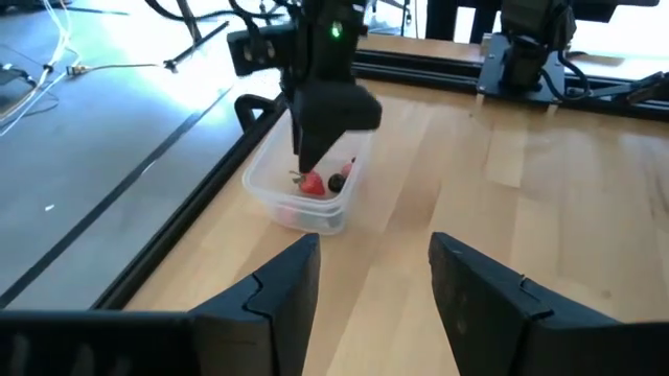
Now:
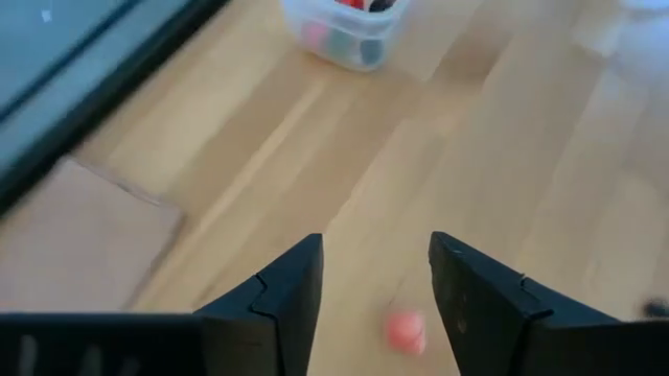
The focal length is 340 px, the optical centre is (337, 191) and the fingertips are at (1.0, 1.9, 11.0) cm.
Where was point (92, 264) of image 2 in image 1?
out of view
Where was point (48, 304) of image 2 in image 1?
out of view
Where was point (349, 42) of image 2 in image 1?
[315, 218]
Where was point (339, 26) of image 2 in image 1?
[305, 211]
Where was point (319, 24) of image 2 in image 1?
[289, 210]
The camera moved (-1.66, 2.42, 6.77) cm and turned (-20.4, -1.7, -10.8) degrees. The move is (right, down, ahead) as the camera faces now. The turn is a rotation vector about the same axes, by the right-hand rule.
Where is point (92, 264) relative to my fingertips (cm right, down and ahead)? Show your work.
Same point in image 1: out of view, so can't triangulate
Depth ≈ 24.8 cm
Right of the camera ≈ -18.1 cm
Down from the camera ≈ 5.4 cm
Offset = (right, down, depth) − fingertips = (-18.1, 5.4, 24.8) − (1.0, 1.9, 11.0) = (-19.1, 3.5, 13.8) cm
Between the fingers? no
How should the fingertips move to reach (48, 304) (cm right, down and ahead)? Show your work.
Same point in image 1: out of view, so can't triangulate
Depth ≈ 23.7 cm
Right of the camera ≈ -20.4 cm
Down from the camera ≈ 8.0 cm
Offset = (right, down, depth) − fingertips = (-20.4, 8.0, 23.7) − (1.0, 1.9, 11.0) = (-21.4, 6.1, 12.7) cm
Between the fingers? no
